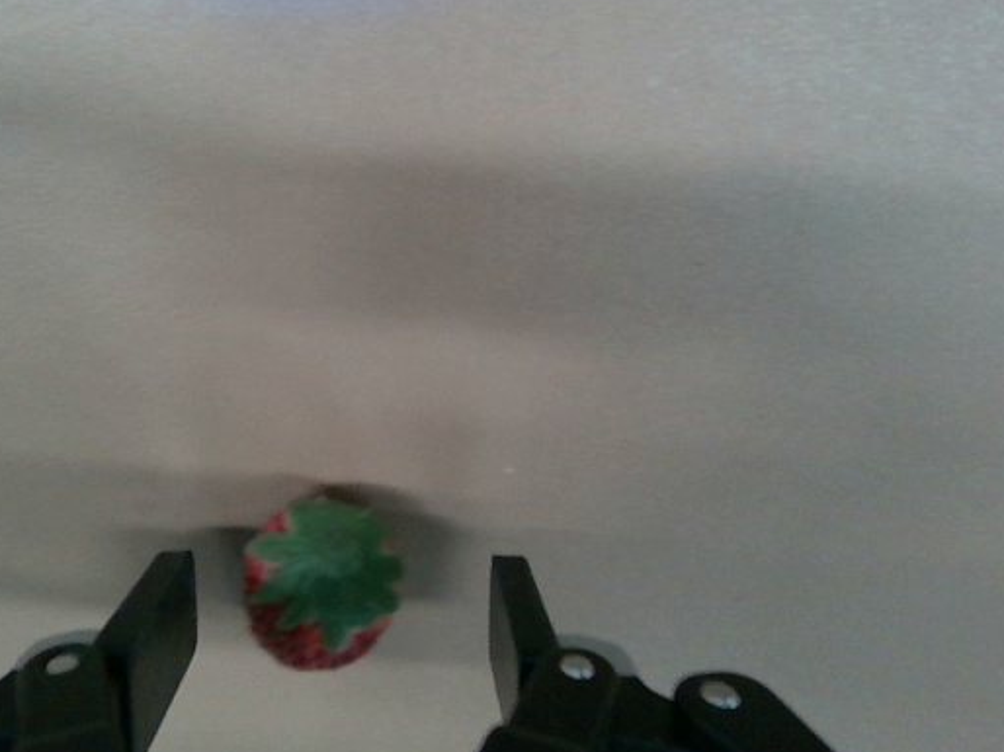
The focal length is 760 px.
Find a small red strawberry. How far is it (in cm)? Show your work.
Pixel: (321, 567)
Endpoints: (323, 497), (323, 668)
Size in pixels = 668 - 497 = 171 px
Real size ≈ 3.4 cm
Depth = focal length * real size / size in pixels = 760 * 3.4 / 171 = 15.1 cm
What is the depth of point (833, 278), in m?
0.148
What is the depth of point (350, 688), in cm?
17.6
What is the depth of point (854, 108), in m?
0.137
